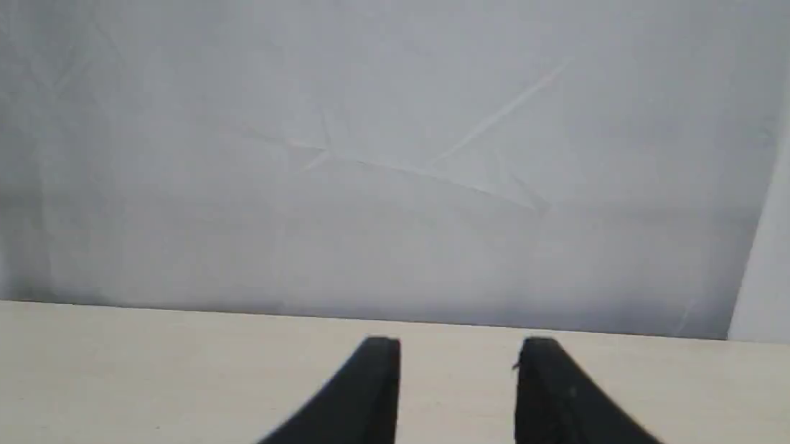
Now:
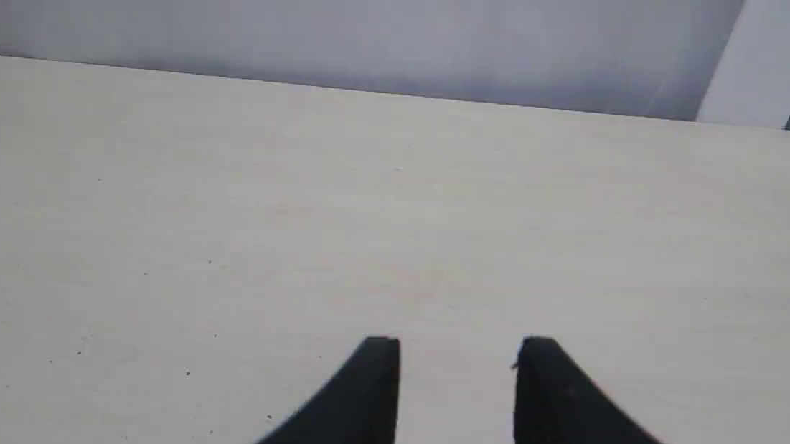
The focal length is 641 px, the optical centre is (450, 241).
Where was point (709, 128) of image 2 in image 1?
[738, 345]
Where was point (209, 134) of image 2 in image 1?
[262, 375]
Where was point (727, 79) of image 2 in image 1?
[750, 300]
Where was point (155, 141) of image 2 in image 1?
[211, 384]
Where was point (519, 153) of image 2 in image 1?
hidden
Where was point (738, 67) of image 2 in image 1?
[759, 289]
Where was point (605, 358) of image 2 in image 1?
out of view
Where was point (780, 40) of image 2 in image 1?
out of view
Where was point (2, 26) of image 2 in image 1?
[83, 277]
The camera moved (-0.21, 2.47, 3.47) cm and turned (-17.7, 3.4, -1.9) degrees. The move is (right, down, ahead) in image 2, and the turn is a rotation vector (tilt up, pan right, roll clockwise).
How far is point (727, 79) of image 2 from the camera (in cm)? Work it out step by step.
Match in image 1: (750, 300)
Lens distortion: small
Corrected for the turn = (750, 300) rotated by (17.7, -3.4, 1.9) degrees = (710, 110)
Parallax in y = 110 - 79 = 31 px
Pixels from centre = 110 - 241 = -131 px
Depth = (focal length * move down - pixels from centre * move ahead) / parallax = (641 * 2.47 - (-131) * 3.47) / 31 = (1583.27 - (-454.57)) / 31 = 2037.84 / 31 = 65.7 cm
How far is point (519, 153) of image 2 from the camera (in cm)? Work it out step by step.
Match in image 1: hidden, so can't triangulate
Depth by eye ≈ 58.5 cm
